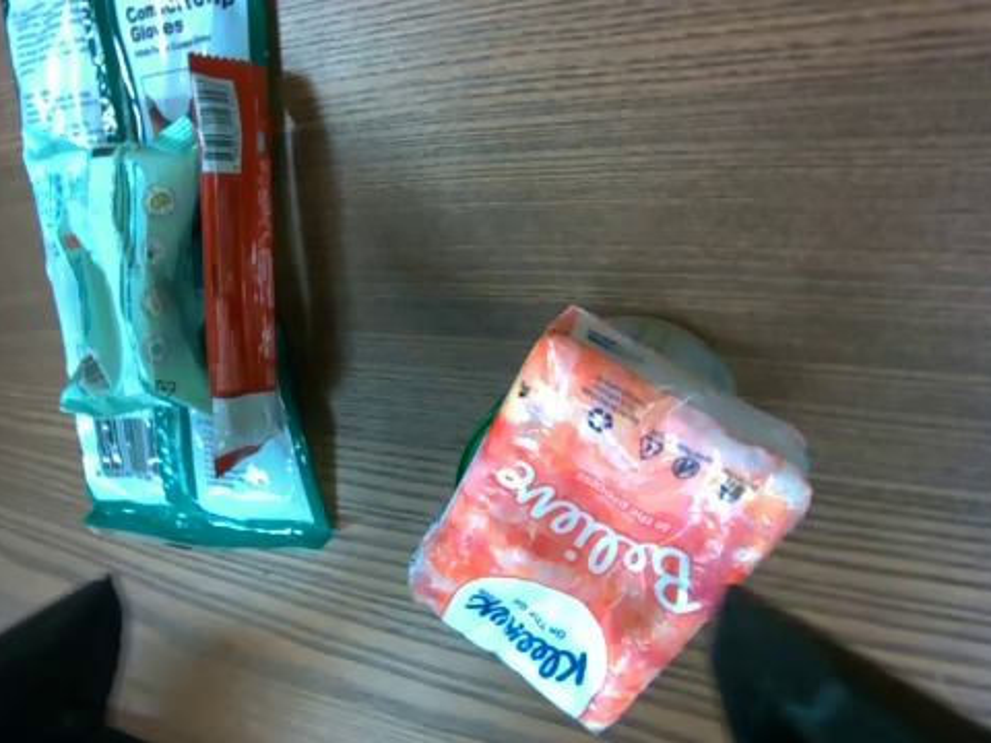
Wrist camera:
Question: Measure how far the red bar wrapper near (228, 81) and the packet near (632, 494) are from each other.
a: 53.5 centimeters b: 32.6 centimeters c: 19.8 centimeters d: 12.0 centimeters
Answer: c

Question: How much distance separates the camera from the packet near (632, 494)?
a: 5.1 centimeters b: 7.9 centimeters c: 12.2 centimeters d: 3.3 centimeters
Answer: c

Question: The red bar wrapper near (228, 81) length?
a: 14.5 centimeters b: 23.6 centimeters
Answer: a

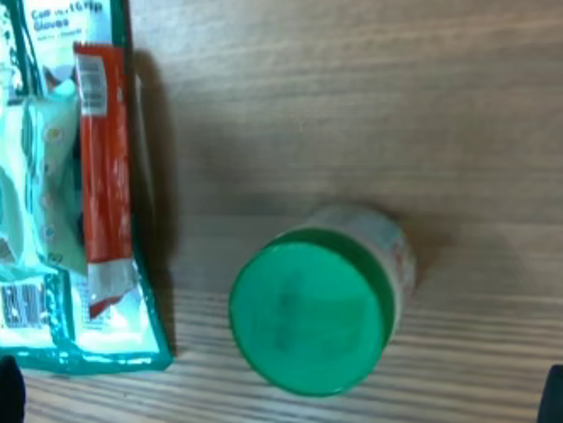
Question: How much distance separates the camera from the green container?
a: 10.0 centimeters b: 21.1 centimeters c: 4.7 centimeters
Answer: b

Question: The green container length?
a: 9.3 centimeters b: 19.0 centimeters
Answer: a

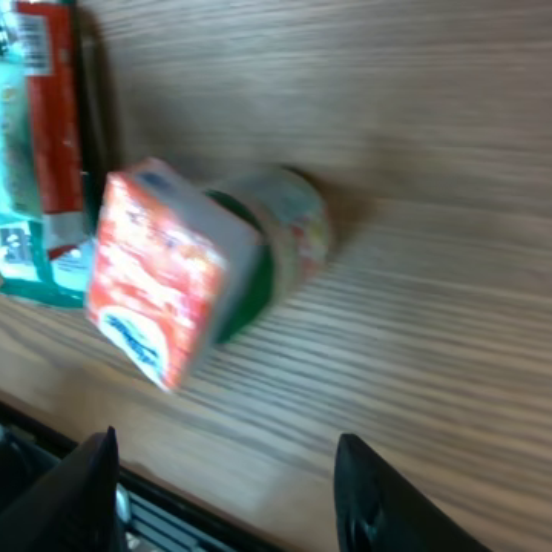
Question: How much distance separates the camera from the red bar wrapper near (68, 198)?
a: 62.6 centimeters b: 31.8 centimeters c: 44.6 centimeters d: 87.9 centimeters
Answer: b

